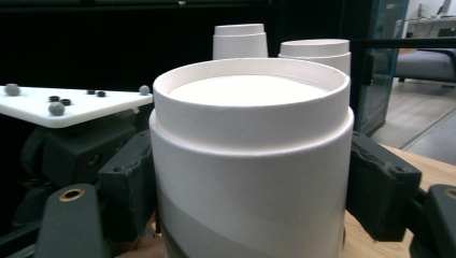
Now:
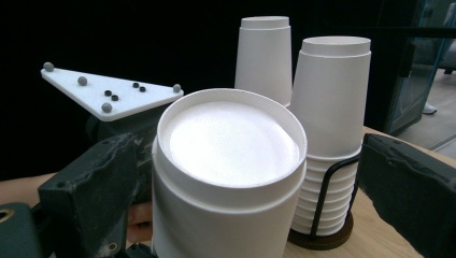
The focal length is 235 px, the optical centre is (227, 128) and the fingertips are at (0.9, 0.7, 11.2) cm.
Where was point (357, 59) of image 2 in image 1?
[338, 59]
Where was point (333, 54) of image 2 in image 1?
[314, 54]
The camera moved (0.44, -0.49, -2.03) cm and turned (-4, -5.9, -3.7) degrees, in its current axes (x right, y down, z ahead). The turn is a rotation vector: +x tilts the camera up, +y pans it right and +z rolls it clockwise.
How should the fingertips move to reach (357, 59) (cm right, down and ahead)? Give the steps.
Same point in image 1: (338, 59)
Lens distortion: small
Without the rotation = (338, 59) rotated by (4, 5.9, 3.7) degrees = (378, 45)
Shift in x = 378 − 357 = 21 px
Pixels from centre = 378 − 227 = 151 px
Depth = (focal length × move right − pixels from centre × move ahead) / shift = (235 × 0.44 − 151 × (-2.03)) / 21 = (103.4 − (-306.53)) / 21 = 409.93 / 21 = 19.5 cm
Right of the camera = (x − centre x) × depth / focal length = (357 − 227) × 19.5 / 235 = 10.8 cm
Down from the camera = (y − centre y) × depth / focal length = (59 − 128) × 19.5 / 235 = -5.7 cm
Offset = (right, down, depth) − fingertips = (10.8, -5.7, 19.5) − (0.9, 0.7, 11.2) = (9.9, -6.4, 8.3) cm
If I closed now, would that point be between the fingertips? no
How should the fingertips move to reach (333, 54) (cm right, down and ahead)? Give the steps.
Same point in image 1: (314, 54)
Lens distortion: small
Without the rotation = (314, 54) rotated by (4, 5.9, 3.7) degrees = (351, 39)
Shift in x = 351 − 333 = 18 px
Pixels from centre = 351 − 227 = 124 px
Depth = (focal length × move right − pixels from centre × move ahead) / shift = (235 × 0.44 − 124 × (-2.03)) / 18 = (103.4 − (-251.72)) / 18 = 355.12 / 18 = 19.7 cm
Right of the camera = (x − centre x) × depth / focal length = (333 − 227) × 19.7 / 235 = 8.9 cm
Down from the camera = (y − centre y) × depth / focal length = (54 − 128) × 19.7 / 235 = -6.2 cm
Offset = (right, down, depth) − fingertips = (8.9, -6.2, 19.7) − (0.9, 0.7, 11.2) = (8.0, -6.9, 8.5) cm
If I closed now, would that point be between the fingertips? no
